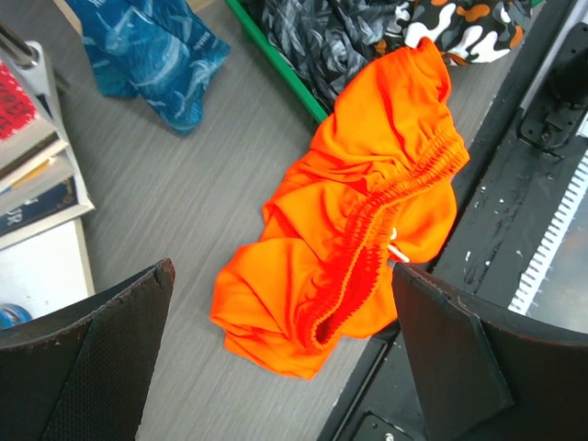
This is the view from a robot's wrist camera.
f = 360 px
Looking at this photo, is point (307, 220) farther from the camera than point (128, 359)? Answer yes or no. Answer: yes
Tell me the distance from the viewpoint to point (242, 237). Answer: 46.1cm
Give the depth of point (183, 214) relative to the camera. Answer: 46.4cm
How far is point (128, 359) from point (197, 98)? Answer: 38.3cm
